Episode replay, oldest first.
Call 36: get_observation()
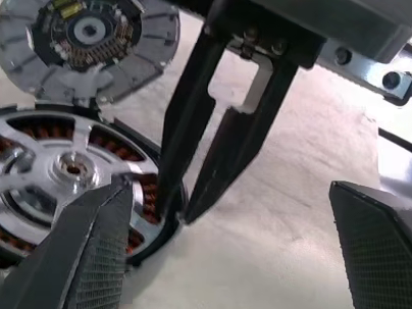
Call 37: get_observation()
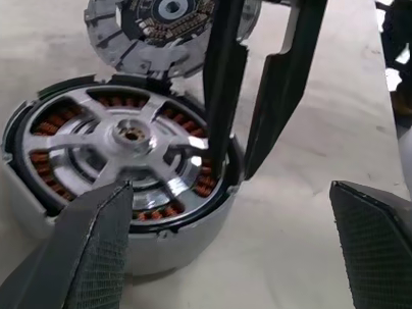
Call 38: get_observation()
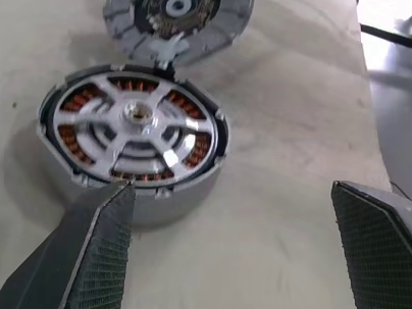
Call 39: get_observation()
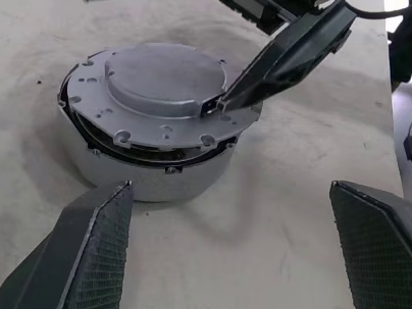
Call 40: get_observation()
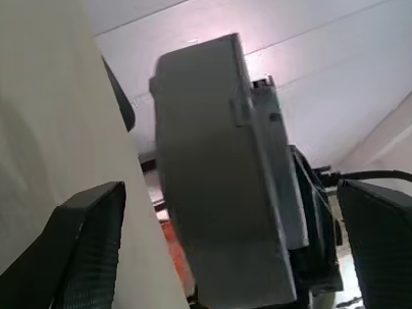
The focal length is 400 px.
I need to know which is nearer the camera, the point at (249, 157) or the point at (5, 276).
point at (5, 276)

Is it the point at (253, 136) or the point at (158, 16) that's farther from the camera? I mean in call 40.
point at (158, 16)

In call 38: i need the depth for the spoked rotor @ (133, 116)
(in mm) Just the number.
183

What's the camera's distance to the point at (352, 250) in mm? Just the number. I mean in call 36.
91

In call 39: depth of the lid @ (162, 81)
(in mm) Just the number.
187

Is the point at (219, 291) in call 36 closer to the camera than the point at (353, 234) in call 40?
No

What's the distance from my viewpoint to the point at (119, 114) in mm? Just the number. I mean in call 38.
183

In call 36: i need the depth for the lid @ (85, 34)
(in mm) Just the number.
172

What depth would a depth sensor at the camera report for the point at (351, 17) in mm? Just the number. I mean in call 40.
1177

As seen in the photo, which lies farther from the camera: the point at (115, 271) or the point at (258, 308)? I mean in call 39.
point at (258, 308)

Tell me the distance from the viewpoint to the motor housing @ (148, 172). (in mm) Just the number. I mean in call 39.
161

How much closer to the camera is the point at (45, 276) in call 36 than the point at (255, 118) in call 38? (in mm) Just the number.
177

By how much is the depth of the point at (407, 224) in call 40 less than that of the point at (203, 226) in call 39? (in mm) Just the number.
103

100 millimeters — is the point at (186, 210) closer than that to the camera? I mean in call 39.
No

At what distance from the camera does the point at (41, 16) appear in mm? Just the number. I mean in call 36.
168

